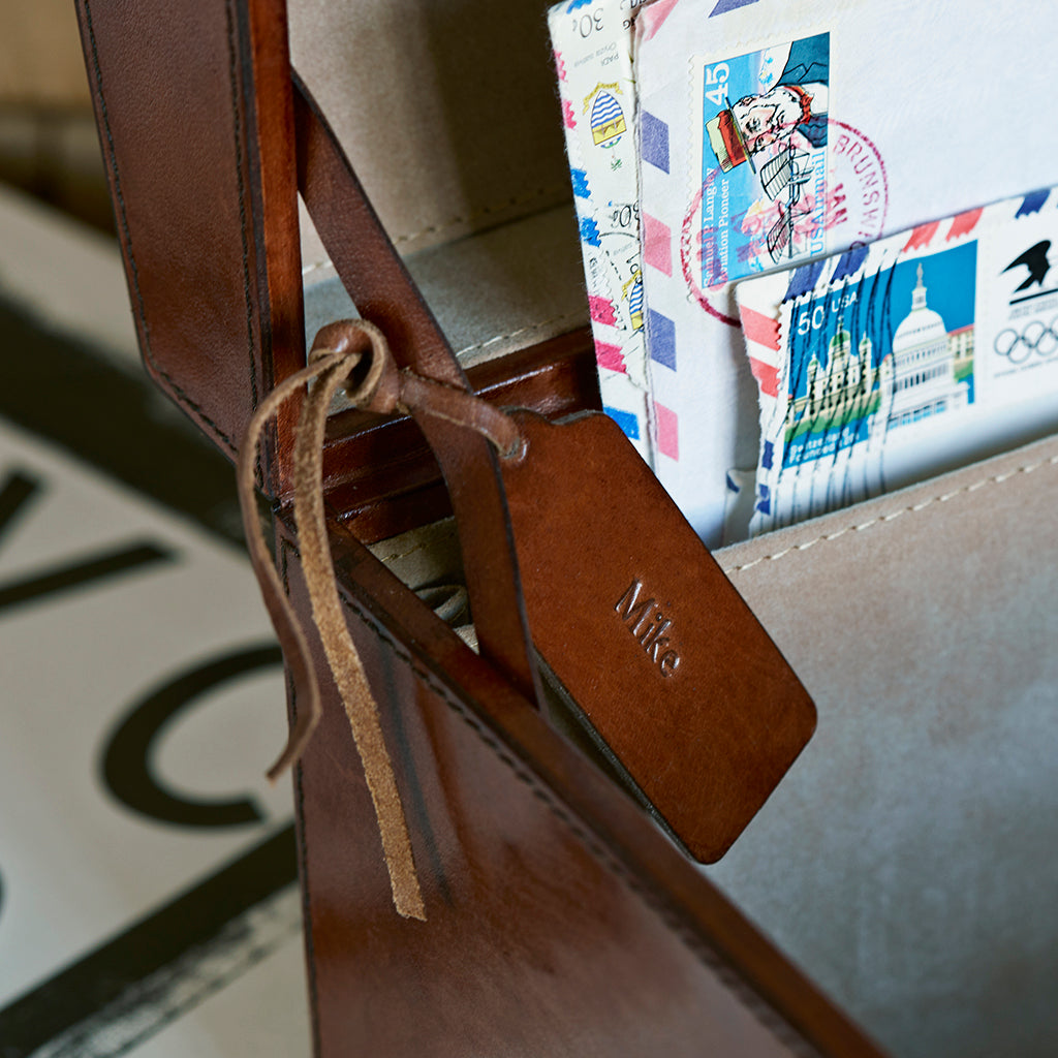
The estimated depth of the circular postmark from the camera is two hundred sixty-five millimetres.
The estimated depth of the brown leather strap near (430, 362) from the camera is two hundred thirty millimetres.
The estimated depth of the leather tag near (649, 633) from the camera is two hundred fifty-eight millimetres.
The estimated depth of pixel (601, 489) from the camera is two hundred fifty-two millimetres.
